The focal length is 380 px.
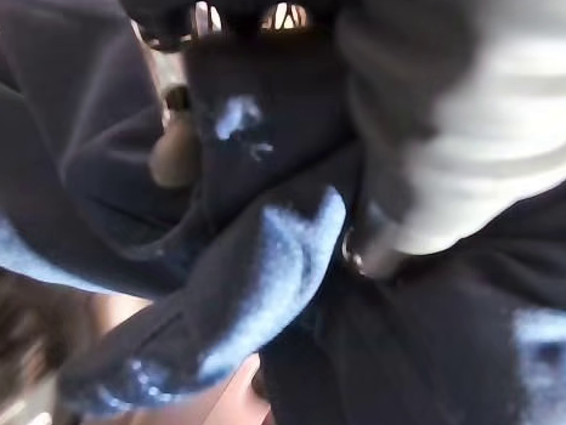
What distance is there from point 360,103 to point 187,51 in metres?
0.03

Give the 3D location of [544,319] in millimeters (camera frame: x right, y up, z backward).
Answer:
(45, -18, -67)

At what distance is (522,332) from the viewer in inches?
2.62

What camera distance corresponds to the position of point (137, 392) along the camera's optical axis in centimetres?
7.6

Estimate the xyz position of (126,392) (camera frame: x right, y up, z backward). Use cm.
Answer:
(-3.3, -3.8, -7.7)

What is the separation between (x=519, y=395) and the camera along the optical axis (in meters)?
0.06

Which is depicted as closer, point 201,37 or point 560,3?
point 560,3

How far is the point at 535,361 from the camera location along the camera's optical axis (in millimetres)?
65

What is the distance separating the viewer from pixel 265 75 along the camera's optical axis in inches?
2.80

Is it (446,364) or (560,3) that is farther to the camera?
(446,364)

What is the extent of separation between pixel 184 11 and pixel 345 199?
48 mm

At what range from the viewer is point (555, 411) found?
0.06 m

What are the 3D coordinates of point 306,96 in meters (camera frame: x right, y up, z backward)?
(0.004, 0.021, -0.070)

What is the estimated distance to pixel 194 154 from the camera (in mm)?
100

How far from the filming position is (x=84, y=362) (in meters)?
0.09

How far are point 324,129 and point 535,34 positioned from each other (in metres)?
0.03

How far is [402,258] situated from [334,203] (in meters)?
0.02

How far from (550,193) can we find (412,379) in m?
0.04

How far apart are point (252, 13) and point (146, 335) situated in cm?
6.6

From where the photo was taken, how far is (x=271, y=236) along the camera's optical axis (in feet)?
0.22

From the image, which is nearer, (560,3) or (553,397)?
(560,3)
